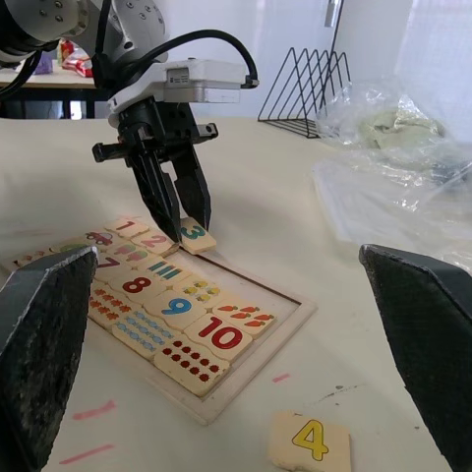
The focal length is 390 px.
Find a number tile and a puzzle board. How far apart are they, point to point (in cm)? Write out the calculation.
Number tile: pixel (208, 331), depth ≈ 23.6 cm
Puzzle board: pixel (239, 364), depth ≈ 21.8 cm
Offset across the image ≈ 2.2 cm
Depth offset = 23.6 - 21.8 = 1.8 cm
Distance = √(offset across the image² + depth offset²) = √(2.2² + 1.8²) = 2.8 cm
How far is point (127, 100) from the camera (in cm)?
27.9
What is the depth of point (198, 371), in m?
0.208
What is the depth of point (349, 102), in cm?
67.6
